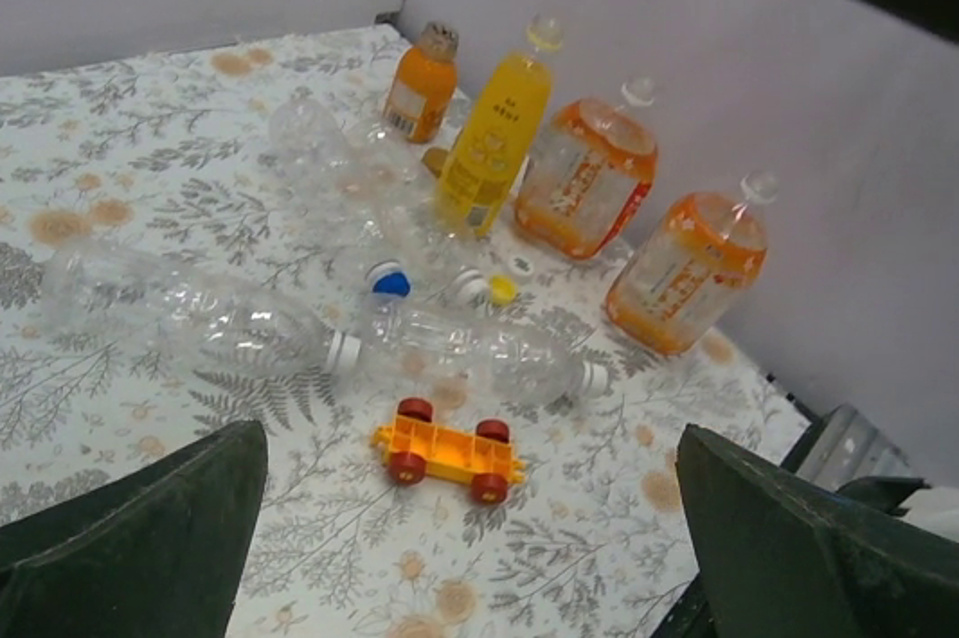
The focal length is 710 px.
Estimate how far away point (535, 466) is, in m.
0.574
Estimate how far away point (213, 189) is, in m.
0.620
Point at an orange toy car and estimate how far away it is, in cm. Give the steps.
Pixel: (423, 450)
Opposite edges: (374, 432), (520, 471)
Apparent size = sqrt((520 - 374)**2 + (471 - 432)**2) = 151 px
Physical size ~ 11.8 cm
Distance from the camera = focal length * physical size / apparent size = 710 * 11.8 / 151 = 55.5 cm
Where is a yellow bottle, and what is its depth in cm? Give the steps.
Pixel: (490, 148)
Opposite edges: (456, 224), (550, 18)
Apparent size = sqrt((550 - 456)**2 + (224 - 18)**2) = 226 px
Physical size ~ 20.2 cm
Distance from the camera = focal length * physical size / apparent size = 710 * 20.2 / 226 = 63.5 cm
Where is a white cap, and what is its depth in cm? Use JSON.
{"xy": [342, 354], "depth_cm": 51.5}
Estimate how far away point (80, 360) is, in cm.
48.2
